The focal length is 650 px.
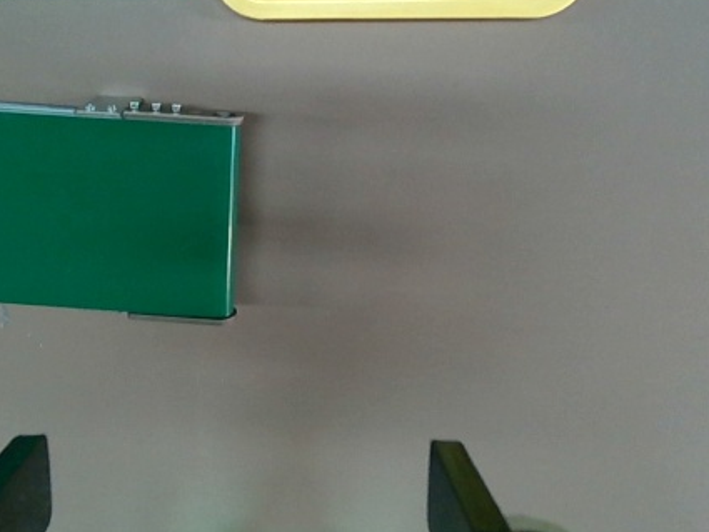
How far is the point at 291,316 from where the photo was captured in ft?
1.872

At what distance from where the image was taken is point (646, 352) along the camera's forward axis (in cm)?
60.7

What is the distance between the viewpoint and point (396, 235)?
545 mm

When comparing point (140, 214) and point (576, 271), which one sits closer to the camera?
point (140, 214)

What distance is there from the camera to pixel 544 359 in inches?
23.78

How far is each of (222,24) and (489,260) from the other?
0.954 ft

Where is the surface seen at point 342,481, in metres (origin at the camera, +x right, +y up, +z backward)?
(-0.013, -0.211, -0.651)

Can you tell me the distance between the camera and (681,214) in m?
0.553

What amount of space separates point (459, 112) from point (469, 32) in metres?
0.060

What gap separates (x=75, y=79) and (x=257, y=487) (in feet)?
1.386

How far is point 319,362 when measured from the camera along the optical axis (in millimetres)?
593

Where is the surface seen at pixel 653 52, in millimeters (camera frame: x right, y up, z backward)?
(223, 161, -496)

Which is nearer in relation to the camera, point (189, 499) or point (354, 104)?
point (354, 104)

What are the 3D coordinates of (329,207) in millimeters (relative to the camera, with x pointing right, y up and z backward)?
(-22, 48, -531)

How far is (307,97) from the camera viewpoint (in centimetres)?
49.2

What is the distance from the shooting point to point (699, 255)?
0.570 meters

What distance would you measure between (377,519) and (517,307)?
267mm

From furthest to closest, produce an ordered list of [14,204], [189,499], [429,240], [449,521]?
[189,499], [429,240], [14,204], [449,521]

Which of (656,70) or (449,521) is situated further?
(656,70)

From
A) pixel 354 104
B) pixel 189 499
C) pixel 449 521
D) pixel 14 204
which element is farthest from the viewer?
pixel 189 499

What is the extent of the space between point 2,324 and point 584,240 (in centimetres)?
51.3

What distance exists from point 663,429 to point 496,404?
0.527ft

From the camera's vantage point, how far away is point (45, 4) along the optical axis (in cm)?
44.9
